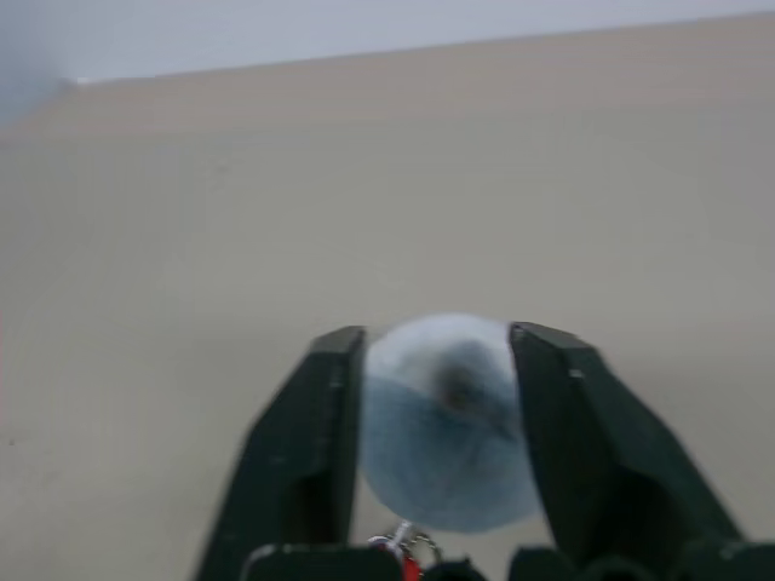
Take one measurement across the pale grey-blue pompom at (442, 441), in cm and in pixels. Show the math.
True size: about 4.5 cm
Edges: (421, 318), (458, 531)
Size in the image = sqrt((458 - 421)^2 + (531 - 318)^2) = 216 px
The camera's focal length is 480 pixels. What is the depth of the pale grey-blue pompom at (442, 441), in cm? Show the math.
Depth = focal length * true size / size in the image = 480 * 4.5 / 216 = 10.0 cm
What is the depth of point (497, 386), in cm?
10.3
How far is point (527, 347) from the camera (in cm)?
9.1
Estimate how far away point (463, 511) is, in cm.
9.8
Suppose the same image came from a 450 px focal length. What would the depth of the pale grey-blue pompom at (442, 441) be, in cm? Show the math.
Depth = focal length * true size / size in the image = 450 * 4.5 / 216 = 9.4 cm
